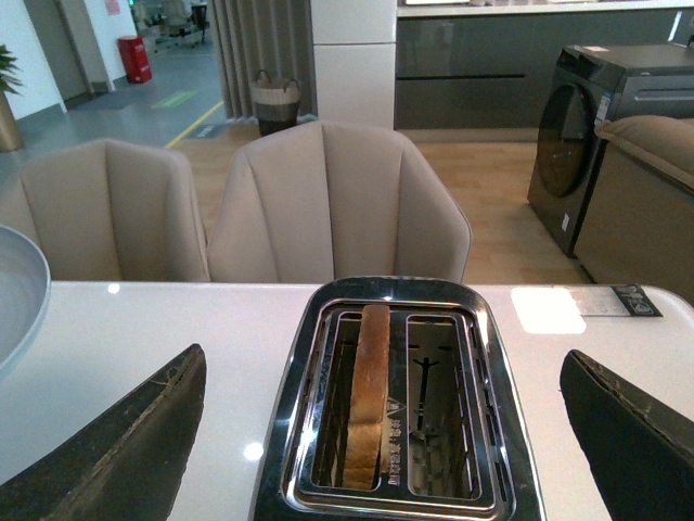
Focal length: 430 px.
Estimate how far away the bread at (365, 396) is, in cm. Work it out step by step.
Physical size ≈ 1.9 cm
Endpoints: (351, 395), (386, 398)
Size in pixels = sqrt((386 - 351)^2 + (398 - 395)^2) = 35 px
Depth = focal length * physical size / size in pixels = 430 * 1.9 / 35 = 23.3 cm
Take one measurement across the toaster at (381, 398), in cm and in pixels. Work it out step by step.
Physical size ≈ 15.3 cm
Endpoints: (277, 398), (517, 398)
Size in pixels = 517 - 277 = 240 px
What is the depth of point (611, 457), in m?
0.083
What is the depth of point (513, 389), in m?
0.278
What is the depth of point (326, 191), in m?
0.868
